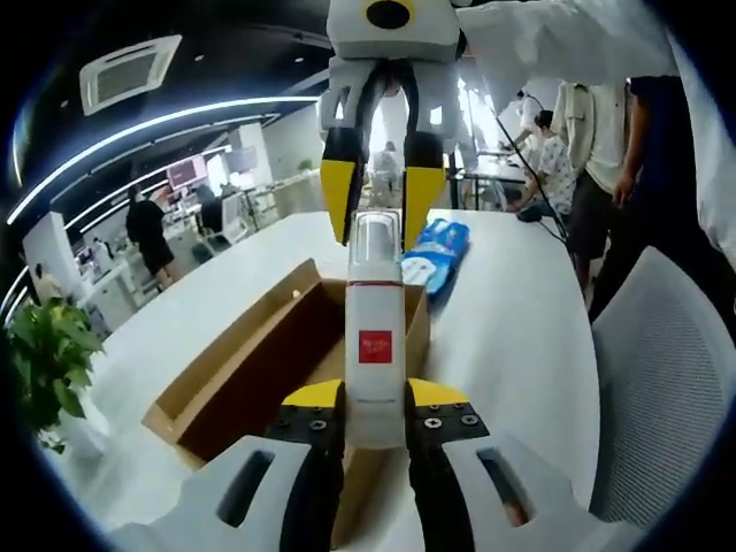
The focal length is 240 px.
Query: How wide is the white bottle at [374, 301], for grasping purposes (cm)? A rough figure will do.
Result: 3 centimetres
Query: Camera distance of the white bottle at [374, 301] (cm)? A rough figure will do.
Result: 12 centimetres
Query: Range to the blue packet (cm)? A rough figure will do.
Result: 44 centimetres
